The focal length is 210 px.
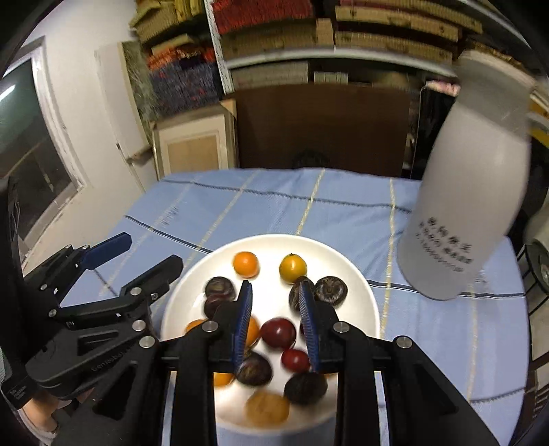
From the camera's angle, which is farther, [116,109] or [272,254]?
[116,109]

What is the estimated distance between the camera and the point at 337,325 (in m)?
0.08

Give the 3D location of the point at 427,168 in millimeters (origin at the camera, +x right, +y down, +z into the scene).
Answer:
(178, -76, 193)

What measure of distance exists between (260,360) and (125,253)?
372 mm

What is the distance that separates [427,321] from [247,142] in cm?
107.9

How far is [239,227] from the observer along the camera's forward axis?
0.38 metres

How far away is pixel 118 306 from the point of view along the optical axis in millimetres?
83

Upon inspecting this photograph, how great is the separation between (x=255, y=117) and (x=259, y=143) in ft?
0.48

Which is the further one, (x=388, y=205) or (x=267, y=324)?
(x=388, y=205)

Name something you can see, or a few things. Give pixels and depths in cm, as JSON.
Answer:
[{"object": "red fruit", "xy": [279, 333], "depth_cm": 19.9}, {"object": "plate", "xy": [357, 288], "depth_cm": 23.6}]

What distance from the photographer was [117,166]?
1.00 m

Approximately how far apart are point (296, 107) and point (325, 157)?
0.29m

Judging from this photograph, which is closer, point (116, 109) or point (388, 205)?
point (388, 205)

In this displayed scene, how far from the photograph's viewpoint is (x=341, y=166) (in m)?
0.98

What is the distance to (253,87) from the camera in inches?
33.41

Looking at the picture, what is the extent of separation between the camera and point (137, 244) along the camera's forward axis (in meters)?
0.39

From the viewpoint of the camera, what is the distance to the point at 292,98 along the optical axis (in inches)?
32.39

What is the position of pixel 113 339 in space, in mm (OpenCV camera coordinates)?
(-77, 50, 68)
